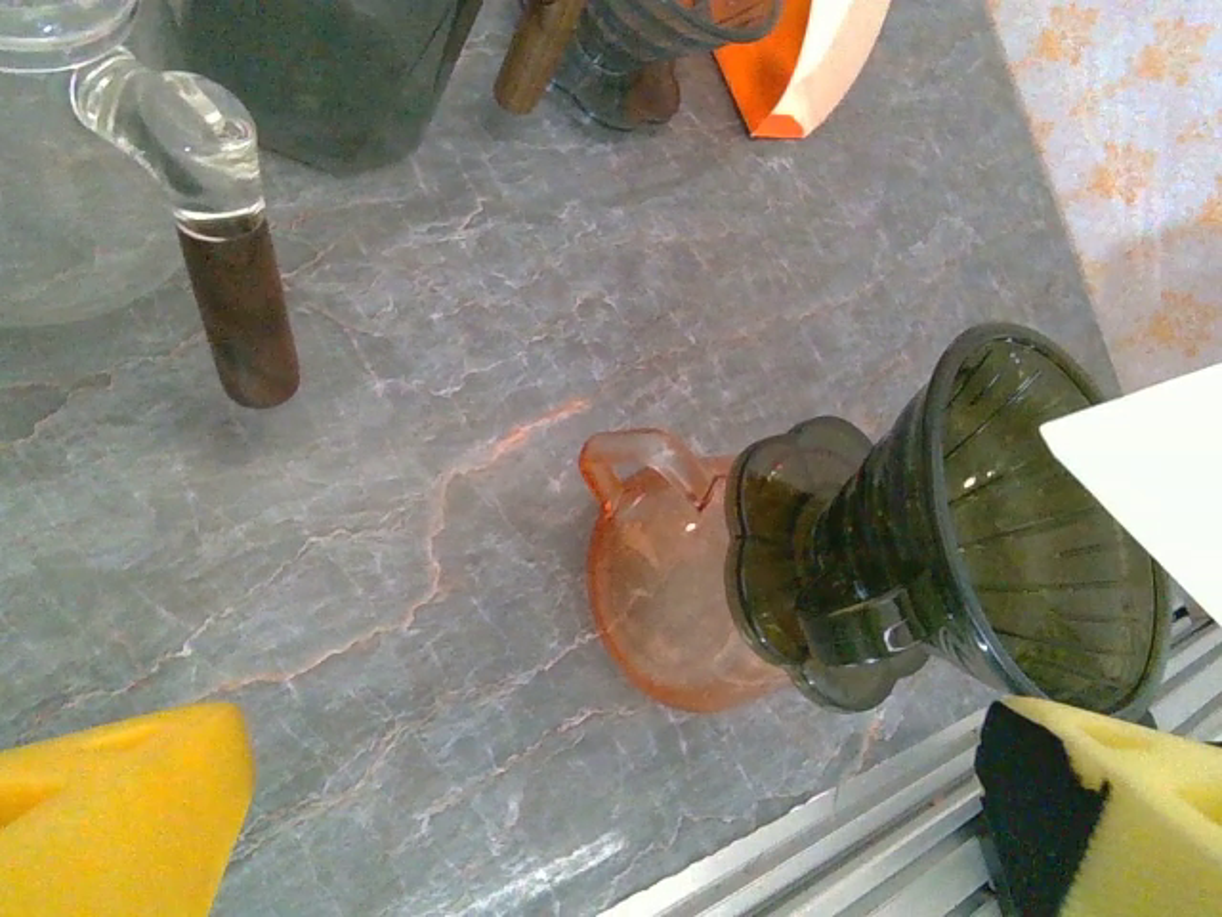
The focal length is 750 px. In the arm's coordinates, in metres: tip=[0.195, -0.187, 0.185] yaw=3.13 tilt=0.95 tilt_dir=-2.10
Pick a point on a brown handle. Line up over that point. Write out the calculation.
Brown handle: at (537, 67)
Where the gripper would land: (299, 728)
Gap right in the image ~ 0.051 m
Gap up in the image ~ 0.253 m
Image right, in the arm's axes = (cos(yaw), sin(yaw)) = (cos(3.13), sin(3.13)) = (-1.000, 0.012)
Image up, in the arm's axes = (-sin(yaw), cos(yaw)) = (-0.012, -1.000)
Move = gap right * image right + gap up * image up = 0.051 * (-1.000, 0.012) + 0.253 * (-0.012, -1.000) = (-0.054, -0.252) m
New position = tip + move = (0.195, -0.187) + (-0.054, -0.252) = (0.141, -0.439) m
Distance to move = sqrt((-0.054)**2 + (-0.252)**2) = 0.258 m
Lined up to begin with (within 0.02 m)? 0.258 >= 0.02, so no
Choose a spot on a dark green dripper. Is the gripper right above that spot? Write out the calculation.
Dark green dripper: at (982, 535)
Where the gripper would land: (299, 728)
Gap right in the image ~ 0.169 m
Gap up in the image ~ 0.056 m
Image right, in the arm's axes = (cos(yaw), sin(yaw)) = (cos(3.13), sin(3.13)) = (-1.000, 0.012)
Image up, in the arm's axes = (-sin(yaw), cos(yaw)) = (-0.012, -1.000)
Move = gap right * image right + gap up * image up = 0.169 * (-1.000, 0.012) + 0.056 * (-0.012, -1.000) = (-0.170, -0.054) m
New position = tip + move = (0.195, -0.187) + (-0.170, -0.054) = (0.025, -0.241) m
Distance to move = sqrt((-0.170)**2 + (-0.054)**2) = 0.178 m
Lined up (within 0.02 m)? 0.178 >= 0.02, so no
